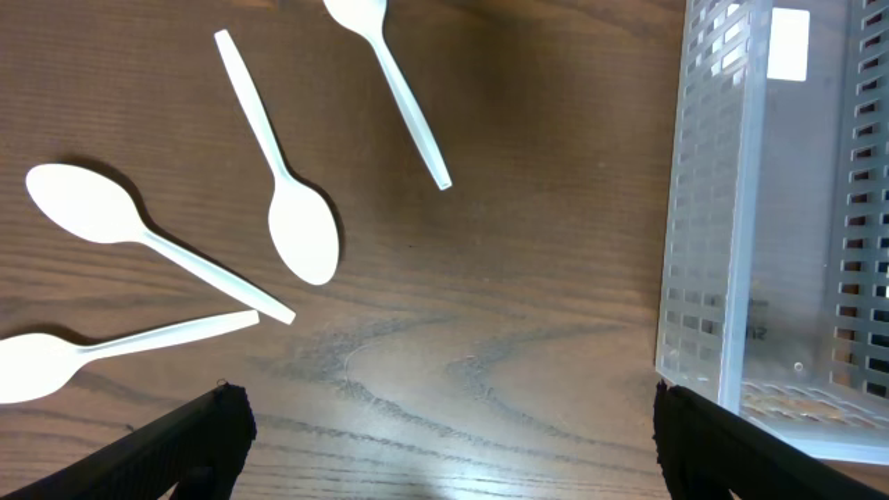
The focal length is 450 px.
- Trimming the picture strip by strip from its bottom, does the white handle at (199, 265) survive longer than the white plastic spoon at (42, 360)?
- yes
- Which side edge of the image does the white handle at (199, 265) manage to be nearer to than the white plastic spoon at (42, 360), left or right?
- right
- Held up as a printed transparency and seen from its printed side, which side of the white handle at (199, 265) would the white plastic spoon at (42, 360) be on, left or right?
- left
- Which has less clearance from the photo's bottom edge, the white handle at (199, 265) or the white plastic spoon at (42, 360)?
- the white plastic spoon
